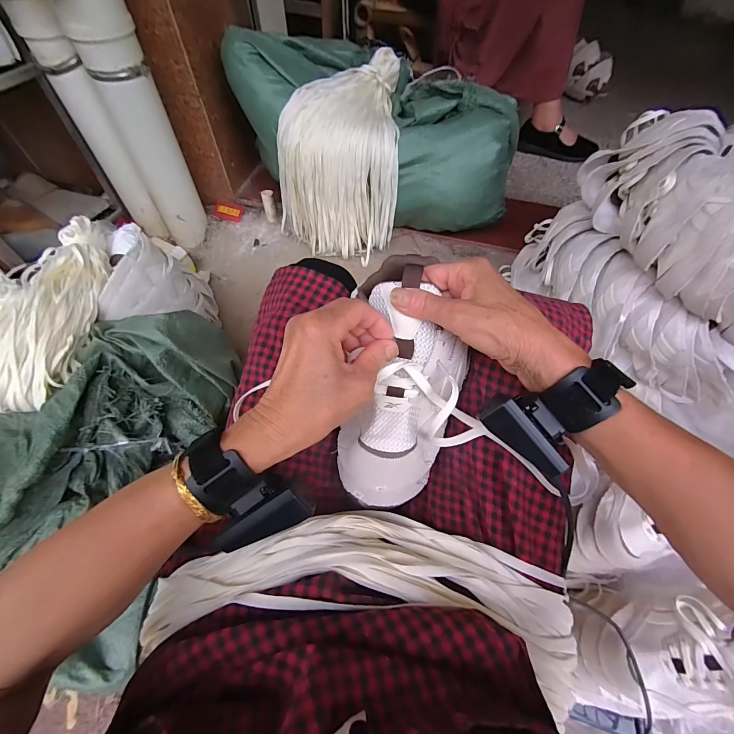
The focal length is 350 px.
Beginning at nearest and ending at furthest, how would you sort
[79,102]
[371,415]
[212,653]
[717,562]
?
1. [717,562]
2. [212,653]
3. [371,415]
4. [79,102]

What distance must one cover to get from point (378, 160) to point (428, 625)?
79.0cm

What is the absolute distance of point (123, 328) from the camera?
56.3 centimetres

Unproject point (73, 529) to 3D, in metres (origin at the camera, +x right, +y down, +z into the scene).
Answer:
(-0.180, 0.100, 0.212)

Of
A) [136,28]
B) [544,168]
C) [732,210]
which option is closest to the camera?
[732,210]

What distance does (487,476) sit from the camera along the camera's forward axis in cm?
31.0

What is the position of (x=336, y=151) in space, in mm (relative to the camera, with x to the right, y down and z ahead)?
(-63, -438, 726)

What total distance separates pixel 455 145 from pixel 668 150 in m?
0.367

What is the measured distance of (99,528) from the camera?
0.209 m

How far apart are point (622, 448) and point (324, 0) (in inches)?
56.12

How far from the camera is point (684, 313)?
1.825ft

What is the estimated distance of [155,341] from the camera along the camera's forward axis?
1.799 feet

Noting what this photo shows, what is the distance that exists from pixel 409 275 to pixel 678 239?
497mm

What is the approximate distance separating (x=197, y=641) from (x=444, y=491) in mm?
226

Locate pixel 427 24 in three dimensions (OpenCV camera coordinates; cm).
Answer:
(16.9, -95.5, 100.1)

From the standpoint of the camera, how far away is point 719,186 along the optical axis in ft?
1.640

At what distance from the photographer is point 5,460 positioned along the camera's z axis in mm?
505

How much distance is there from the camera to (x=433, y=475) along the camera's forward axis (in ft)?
1.147

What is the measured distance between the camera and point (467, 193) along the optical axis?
31.50 inches

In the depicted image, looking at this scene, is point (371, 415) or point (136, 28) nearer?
point (371, 415)

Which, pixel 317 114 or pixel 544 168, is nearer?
pixel 317 114

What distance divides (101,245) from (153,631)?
718mm

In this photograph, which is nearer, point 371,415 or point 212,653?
point 212,653
